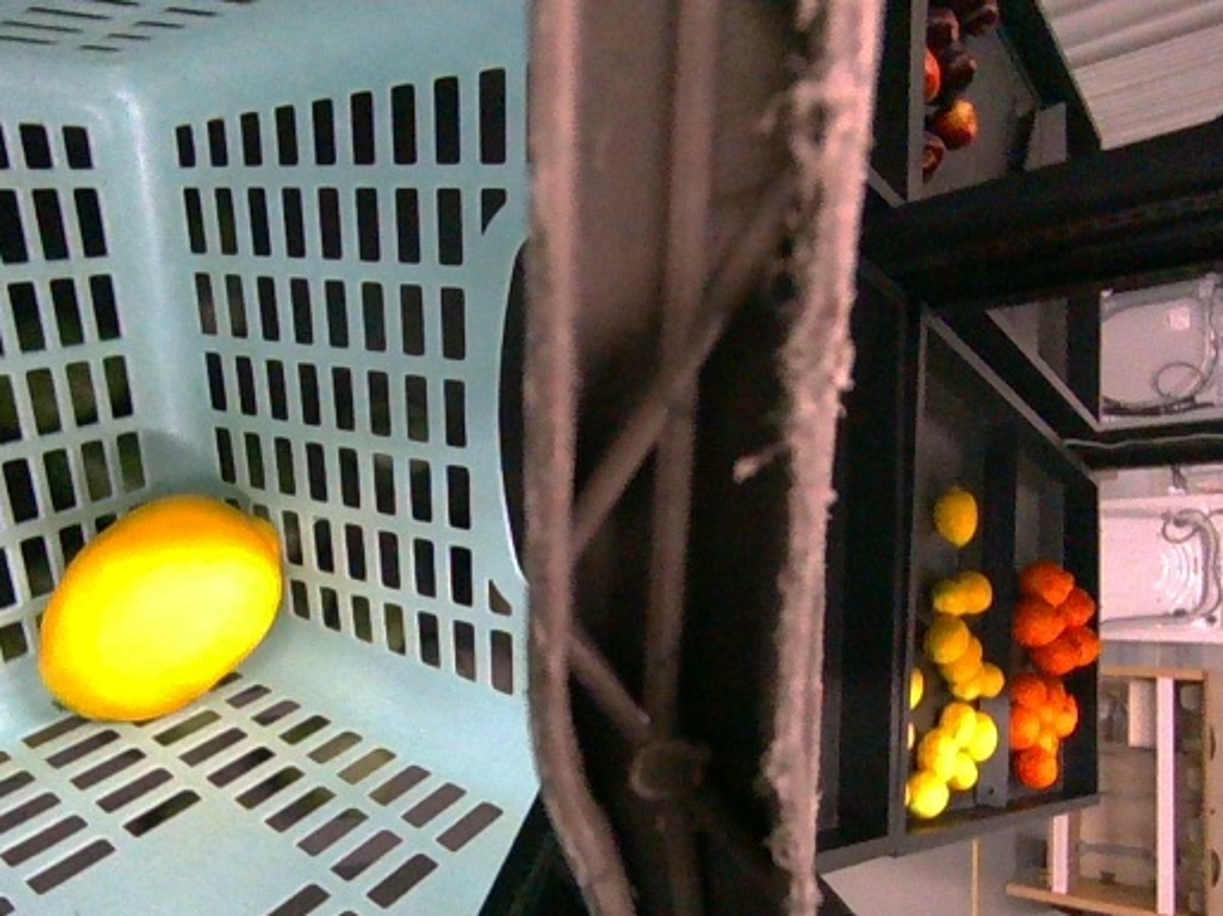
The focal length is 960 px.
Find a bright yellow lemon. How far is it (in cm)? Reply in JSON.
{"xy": [158, 604], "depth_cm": 14.8}
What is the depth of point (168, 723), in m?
0.157
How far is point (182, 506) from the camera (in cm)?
15.6
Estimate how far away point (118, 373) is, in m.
0.159
